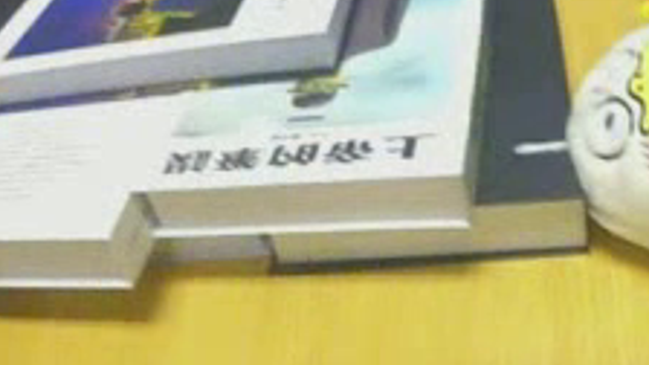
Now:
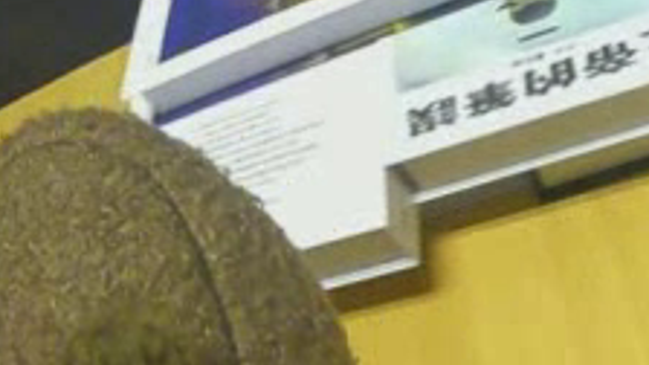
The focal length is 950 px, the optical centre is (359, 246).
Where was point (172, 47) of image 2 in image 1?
[17, 51]
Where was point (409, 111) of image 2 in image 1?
[172, 153]
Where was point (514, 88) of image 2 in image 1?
[261, 156]
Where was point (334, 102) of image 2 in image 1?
[120, 132]
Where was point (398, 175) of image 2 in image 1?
[140, 204]
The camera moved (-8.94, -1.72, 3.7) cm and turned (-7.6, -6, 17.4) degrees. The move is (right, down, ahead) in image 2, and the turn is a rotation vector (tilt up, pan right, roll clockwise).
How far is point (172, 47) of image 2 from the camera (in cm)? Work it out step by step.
In image 1: (17, 51)
Lens distortion: too large to triangulate
Depth: about 50.4 cm
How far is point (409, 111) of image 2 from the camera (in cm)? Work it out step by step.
In image 1: (172, 153)
Lens distortion: too large to triangulate
Depth: about 42.5 cm
